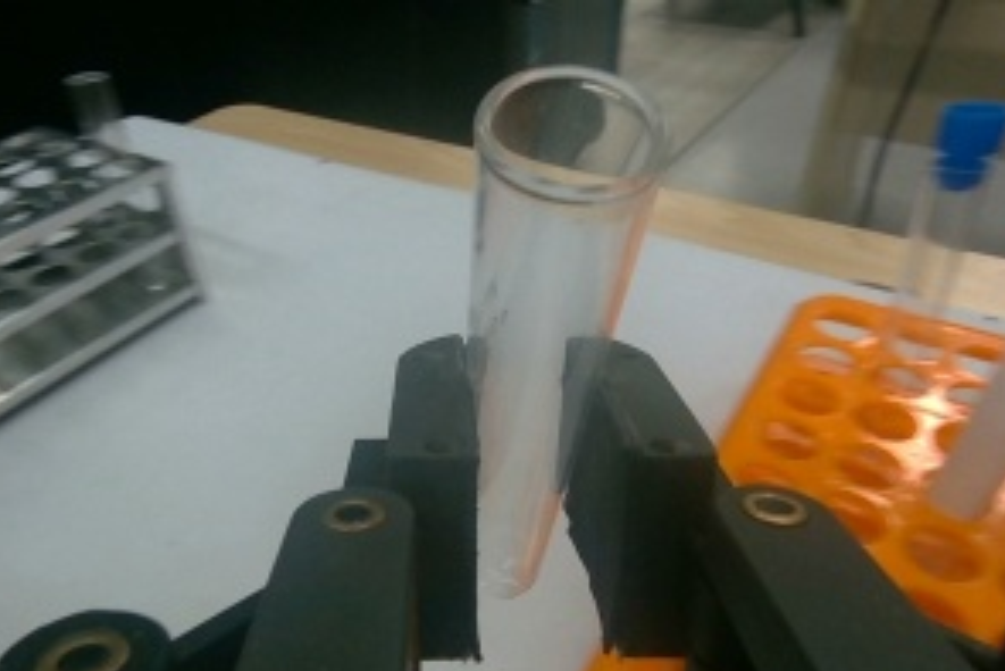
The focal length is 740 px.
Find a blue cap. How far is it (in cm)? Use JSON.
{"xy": [976, 124], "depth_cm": 18.9}
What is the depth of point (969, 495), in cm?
19.0
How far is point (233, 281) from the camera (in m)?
0.393
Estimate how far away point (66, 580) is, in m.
0.252
